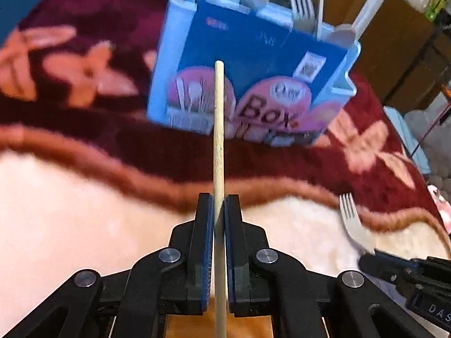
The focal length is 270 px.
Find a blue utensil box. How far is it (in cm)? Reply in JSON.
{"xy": [254, 75], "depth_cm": 20.1}
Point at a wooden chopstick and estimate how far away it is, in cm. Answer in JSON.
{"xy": [219, 137], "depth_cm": 14.6}
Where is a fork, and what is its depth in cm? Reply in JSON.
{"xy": [351, 219], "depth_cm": 23.0}
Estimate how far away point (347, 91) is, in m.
0.24
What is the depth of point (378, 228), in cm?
23.7
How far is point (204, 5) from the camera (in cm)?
16.4
